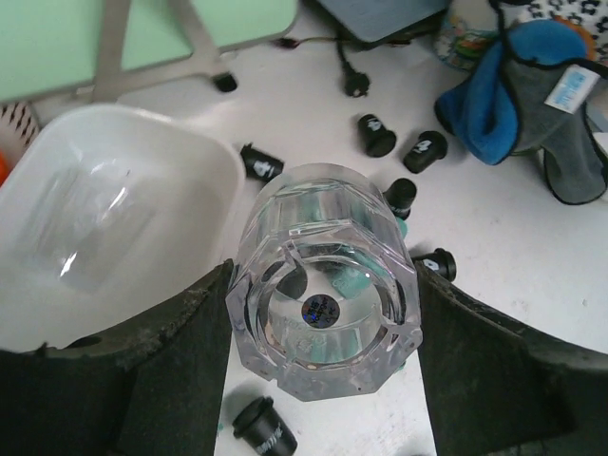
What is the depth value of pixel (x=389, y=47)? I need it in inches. 19.4
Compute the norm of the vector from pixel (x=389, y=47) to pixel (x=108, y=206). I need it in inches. 15.7
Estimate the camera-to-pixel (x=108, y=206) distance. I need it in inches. 13.2
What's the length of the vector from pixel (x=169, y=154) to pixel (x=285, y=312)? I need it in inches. 10.5
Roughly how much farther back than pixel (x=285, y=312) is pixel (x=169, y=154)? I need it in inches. 8.5
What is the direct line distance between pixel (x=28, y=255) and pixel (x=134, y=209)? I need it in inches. 3.5
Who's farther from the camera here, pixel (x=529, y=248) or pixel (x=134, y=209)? pixel (x=529, y=248)
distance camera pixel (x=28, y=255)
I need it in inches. 11.8
